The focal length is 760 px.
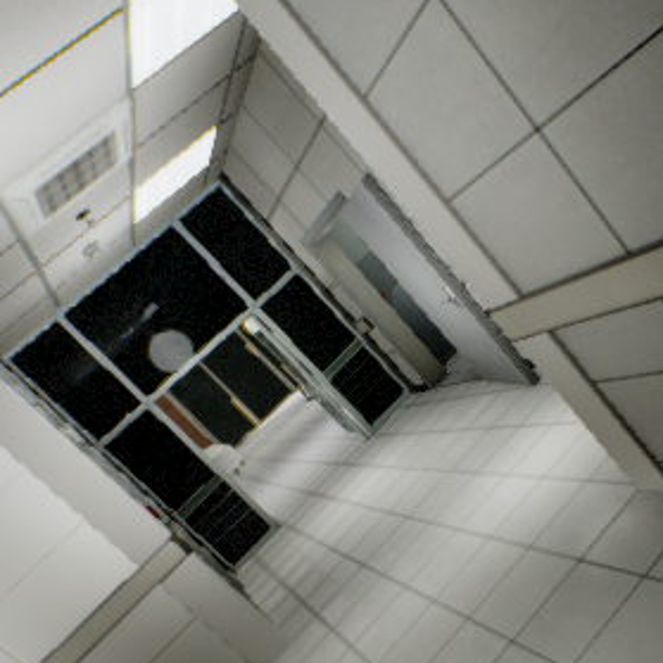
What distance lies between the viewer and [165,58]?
5.20 metres

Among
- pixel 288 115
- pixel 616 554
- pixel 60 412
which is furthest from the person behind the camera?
pixel 60 412

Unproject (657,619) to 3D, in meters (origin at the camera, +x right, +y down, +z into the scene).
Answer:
(1.22, 1.07, 2.56)

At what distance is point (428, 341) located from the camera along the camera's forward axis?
9459mm

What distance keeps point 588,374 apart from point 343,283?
5.54 meters

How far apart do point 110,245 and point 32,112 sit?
3.68 metres

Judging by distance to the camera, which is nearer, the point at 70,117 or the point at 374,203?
the point at 70,117

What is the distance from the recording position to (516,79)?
7.74 ft

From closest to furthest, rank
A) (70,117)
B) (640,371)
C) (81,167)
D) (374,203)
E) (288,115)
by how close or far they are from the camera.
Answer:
(640,371), (70,117), (81,167), (374,203), (288,115)

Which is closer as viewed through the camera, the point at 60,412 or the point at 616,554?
the point at 616,554

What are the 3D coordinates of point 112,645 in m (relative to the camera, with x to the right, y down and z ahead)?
(-1.48, 2.18, 5.23)

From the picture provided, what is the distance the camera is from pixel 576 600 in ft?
10.0

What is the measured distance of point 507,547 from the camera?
3991 millimetres

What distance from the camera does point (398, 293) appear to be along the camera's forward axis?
9.46 m

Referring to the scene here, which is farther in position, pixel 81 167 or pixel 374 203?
pixel 374 203

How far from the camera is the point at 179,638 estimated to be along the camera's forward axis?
5.32 meters

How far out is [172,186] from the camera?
797 cm

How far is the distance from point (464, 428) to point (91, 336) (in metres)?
4.34

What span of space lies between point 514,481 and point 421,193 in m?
2.28

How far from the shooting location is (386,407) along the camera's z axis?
9.37 metres

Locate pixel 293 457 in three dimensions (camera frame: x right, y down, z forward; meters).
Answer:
(-0.56, 2.13, 12.54)

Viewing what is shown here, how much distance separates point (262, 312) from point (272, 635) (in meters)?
4.45

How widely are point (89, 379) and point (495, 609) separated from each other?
20.2 feet
